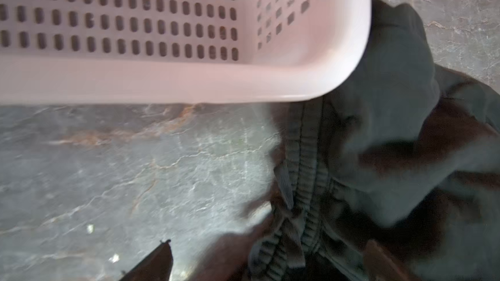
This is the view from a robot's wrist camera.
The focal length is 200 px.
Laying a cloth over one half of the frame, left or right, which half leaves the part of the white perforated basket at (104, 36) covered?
left
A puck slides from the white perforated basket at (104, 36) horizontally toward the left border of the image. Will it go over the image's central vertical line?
no
